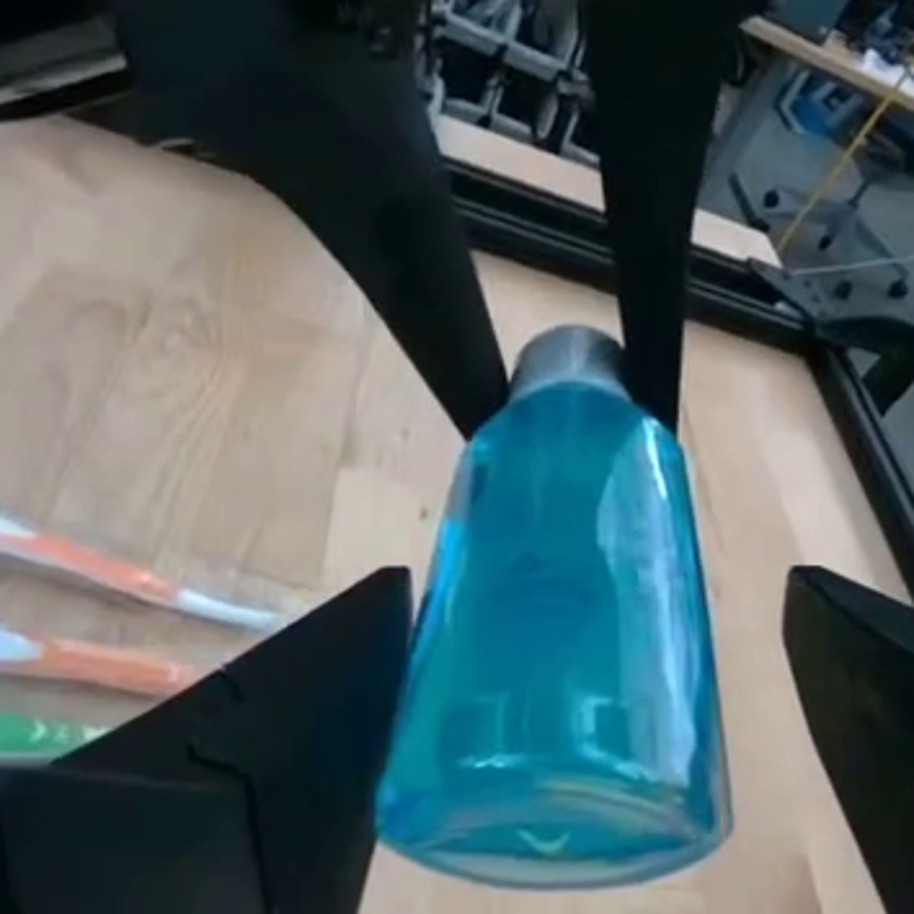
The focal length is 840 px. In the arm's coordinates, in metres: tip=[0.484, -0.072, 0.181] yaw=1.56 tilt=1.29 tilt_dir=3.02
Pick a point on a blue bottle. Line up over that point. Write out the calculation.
Blue bottle: pixel (551, 788)
Going straight down, the gripper lands at: (598, 598)
Offset right in the image ≈ -0.011 m
Offset up in the image ≈ -0.032 m
Image right, in the arm's axes = (cos(yaw), sin(yaw)) = (cos(1.56), sin(1.56)) = (0.011, 1.000)
Image up, in the arm's axes = (-sin(yaw), cos(yaw)) = (-1.000, 0.011)
Move = offset right × image right + offset up × image up = -0.011 × (0.011, 1.000) + (-0.032) × (-1.000, 0.011) = (0.032, -0.011) m
Goal = tip + move = (0.484, -0.072) + (0.032, -0.011) = (0.516, -0.083) m
Length of the move = √(0.032² + (-0.011)²) = 0.034 m
Already lined up (within 0.02 m)? 0.034 ≥ 0.02, so no
